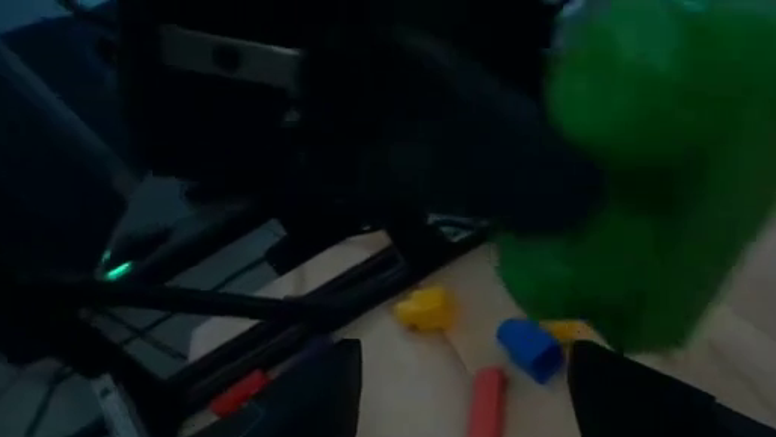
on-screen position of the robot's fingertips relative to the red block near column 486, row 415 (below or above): Above.
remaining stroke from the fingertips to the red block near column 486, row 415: 23 centimetres.
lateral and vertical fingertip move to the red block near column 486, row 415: 4 centimetres to the right; 19 centimetres down.
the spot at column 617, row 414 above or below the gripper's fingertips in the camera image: Below.
